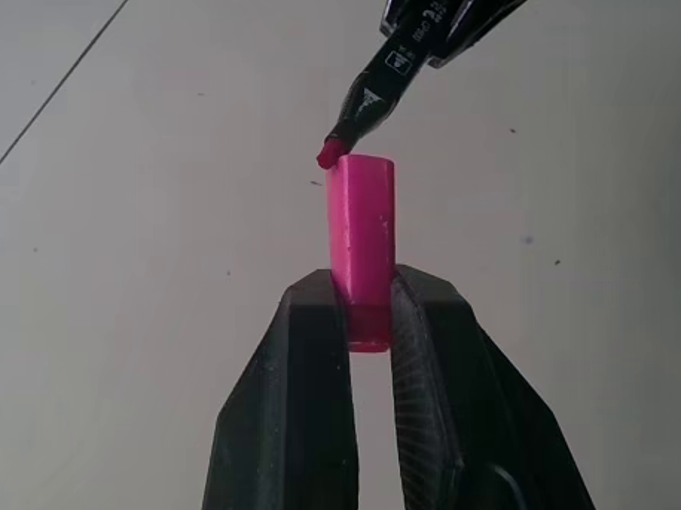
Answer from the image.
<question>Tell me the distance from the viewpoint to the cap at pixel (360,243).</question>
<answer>about 0.099 m</answer>
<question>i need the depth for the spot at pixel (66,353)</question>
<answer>about 0.167 m</answer>
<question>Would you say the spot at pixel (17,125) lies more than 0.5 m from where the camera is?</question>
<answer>no</answer>
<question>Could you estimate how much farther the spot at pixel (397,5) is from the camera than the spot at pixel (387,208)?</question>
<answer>about 0.026 m</answer>
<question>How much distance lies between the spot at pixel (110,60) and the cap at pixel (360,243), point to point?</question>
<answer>about 0.208 m</answer>
